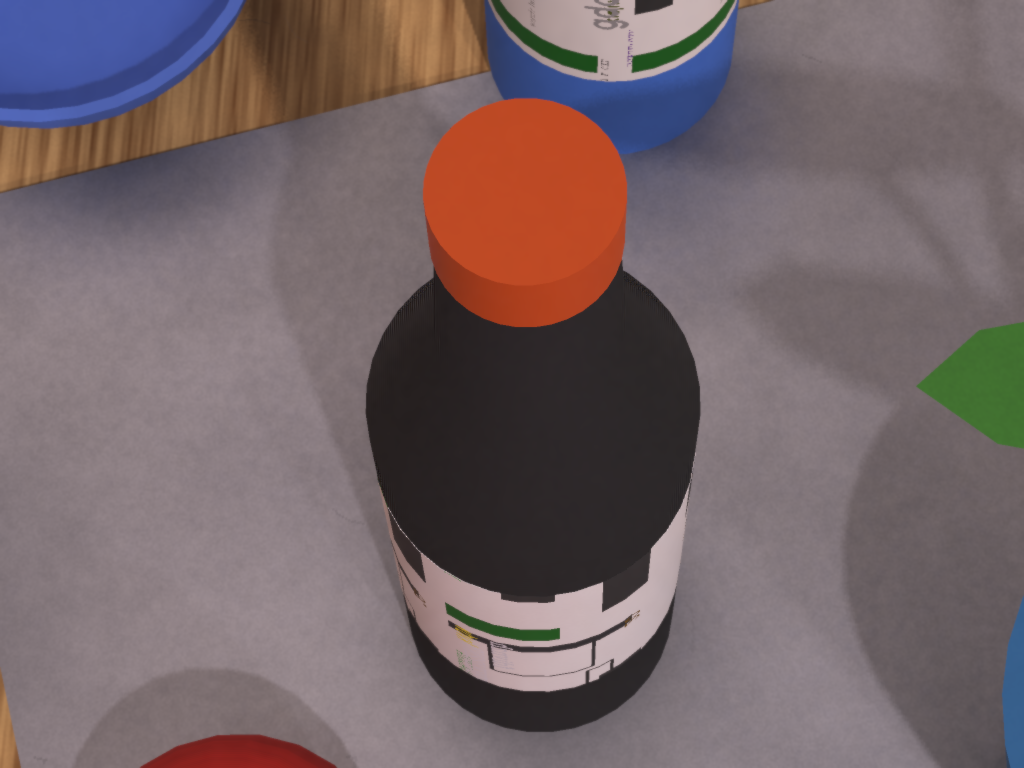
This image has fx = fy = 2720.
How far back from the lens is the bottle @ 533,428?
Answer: 45 centimeters
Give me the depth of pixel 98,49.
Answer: 66 centimeters
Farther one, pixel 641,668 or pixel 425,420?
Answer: pixel 641,668
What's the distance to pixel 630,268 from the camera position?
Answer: 64 centimeters
